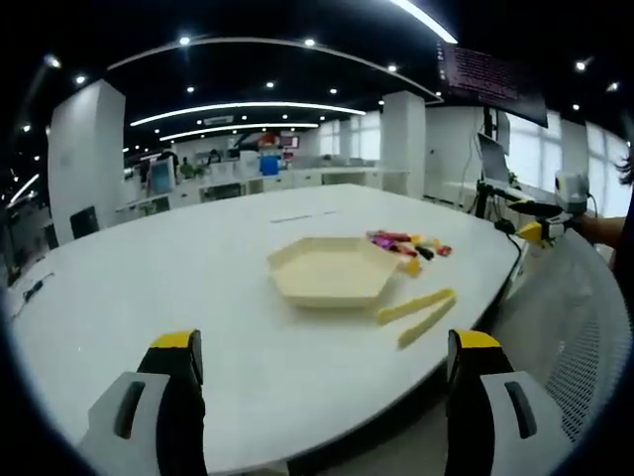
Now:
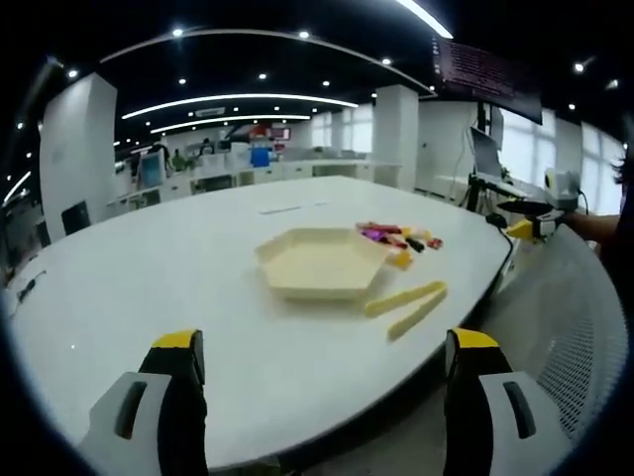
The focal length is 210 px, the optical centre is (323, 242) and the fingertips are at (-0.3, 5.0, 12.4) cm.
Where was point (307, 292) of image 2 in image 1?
[318, 300]
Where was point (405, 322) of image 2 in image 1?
[415, 330]
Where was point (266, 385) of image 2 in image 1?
[275, 392]
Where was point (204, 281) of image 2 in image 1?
[214, 288]
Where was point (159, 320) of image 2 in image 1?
[166, 325]
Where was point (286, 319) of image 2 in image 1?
[296, 327]
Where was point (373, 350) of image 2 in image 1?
[383, 357]
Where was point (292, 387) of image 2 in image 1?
[301, 393]
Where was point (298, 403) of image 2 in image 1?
[307, 409]
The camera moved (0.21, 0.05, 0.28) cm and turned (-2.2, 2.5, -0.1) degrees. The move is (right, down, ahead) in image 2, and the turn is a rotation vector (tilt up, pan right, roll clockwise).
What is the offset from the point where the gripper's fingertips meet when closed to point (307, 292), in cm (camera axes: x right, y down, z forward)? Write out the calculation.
Same point in image 1: (318, 300)
Lens distortion: small
Without the rotation = (318, 300) rotated by (2.2, -2.5, 0.1) degrees = (309, 291)
Disparity in x = 309 − 307 = 2 px, too small to triangulate
Depth by eye ≈ 25.6 cm
Right of the camera = (x − centre x) × depth ÷ focal length = (307 − 323) × 25.6 ÷ 210 = -2.0 cm
Down from the camera = (y − centre y) × depth ÷ focal length = (292 − 242) × 25.6 ÷ 210 = 6.1 cm
Offset = (right, down, depth) − fingertips = (-2.0, 6.1, 25.6) − (-0.3, 5.0, 12.4) = (-1.7, 1.1, 13.2) cm
Between the fingers? no
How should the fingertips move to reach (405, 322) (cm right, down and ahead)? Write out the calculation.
Same point in image 1: (415, 330)
Lens distortion: too large to triangulate
Depth by eye ≈ 22.3 cm
Right of the camera ≈ 9.7 cm
Down from the camera ≈ 9.6 cm
Offset = (right, down, depth) − fingertips = (9.7, 9.6, 22.3) − (-0.3, 5.0, 12.4) = (10.0, 4.6, 9.9) cm
Between the fingers? no
